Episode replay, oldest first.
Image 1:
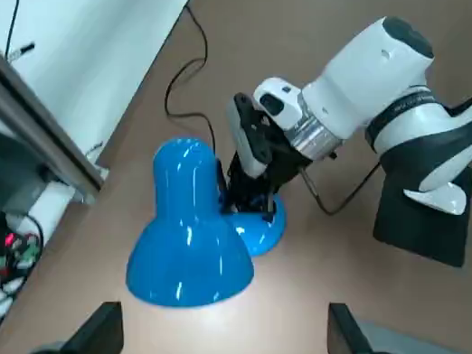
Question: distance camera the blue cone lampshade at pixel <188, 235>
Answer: 11.4 inches.

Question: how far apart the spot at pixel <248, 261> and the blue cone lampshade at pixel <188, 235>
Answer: 2.5 inches.

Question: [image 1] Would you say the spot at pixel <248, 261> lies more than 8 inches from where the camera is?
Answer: Yes.

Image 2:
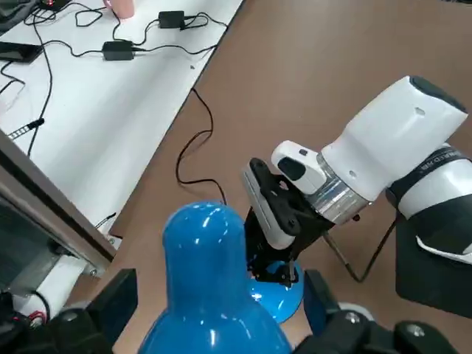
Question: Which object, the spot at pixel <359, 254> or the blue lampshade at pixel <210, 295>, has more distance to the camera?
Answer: The spot at pixel <359, 254>.

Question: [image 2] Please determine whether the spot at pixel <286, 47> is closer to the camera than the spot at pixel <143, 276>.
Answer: No.

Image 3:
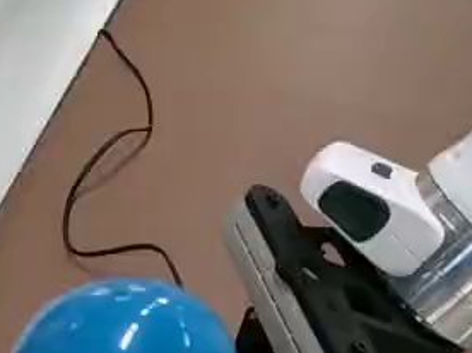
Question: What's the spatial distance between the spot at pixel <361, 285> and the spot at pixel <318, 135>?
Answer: 14.3 inches.

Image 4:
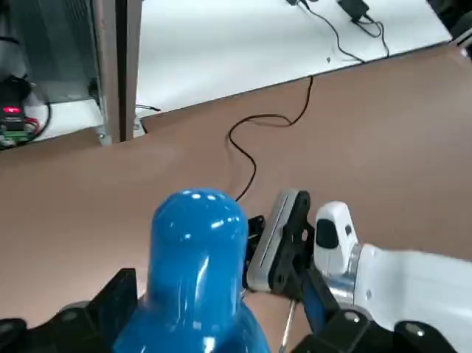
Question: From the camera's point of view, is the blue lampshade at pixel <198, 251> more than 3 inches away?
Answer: Yes.

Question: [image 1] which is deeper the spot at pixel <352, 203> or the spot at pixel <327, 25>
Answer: The spot at pixel <327, 25>.

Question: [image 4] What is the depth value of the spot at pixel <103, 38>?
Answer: 10.7 inches.

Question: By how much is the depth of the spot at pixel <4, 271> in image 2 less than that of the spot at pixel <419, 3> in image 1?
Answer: 15.0 inches.

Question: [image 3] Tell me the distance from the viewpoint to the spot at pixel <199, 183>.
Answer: 24.2 inches.

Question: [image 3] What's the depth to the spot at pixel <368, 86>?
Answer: 27.6 inches.

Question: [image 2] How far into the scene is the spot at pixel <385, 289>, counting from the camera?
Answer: 18.8 inches.

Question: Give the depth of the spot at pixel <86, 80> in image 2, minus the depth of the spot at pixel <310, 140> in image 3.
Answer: 6.0 inches.

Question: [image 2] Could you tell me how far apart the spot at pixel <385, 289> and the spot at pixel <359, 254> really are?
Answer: 2.7 inches.

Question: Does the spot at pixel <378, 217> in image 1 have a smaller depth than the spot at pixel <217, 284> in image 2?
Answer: No.

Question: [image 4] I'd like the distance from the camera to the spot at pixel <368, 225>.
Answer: 24.0 inches.

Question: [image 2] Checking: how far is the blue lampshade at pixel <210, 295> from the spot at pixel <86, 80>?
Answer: 33.7 inches.

